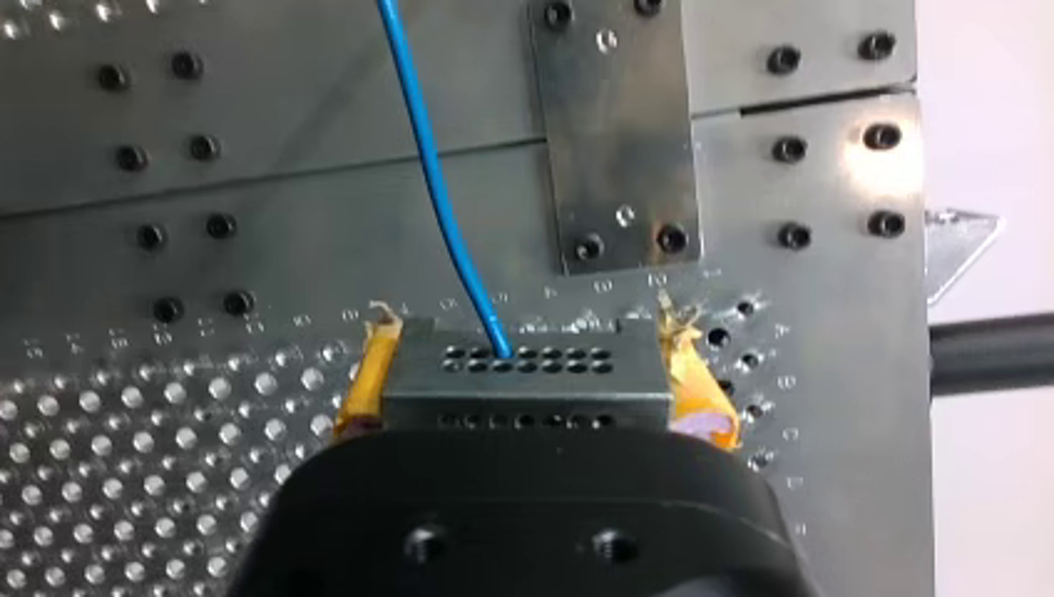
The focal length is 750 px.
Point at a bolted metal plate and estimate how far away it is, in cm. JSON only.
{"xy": [610, 50], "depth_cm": 27.1}
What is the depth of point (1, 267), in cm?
31.1
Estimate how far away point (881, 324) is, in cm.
28.8
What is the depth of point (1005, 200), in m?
0.292
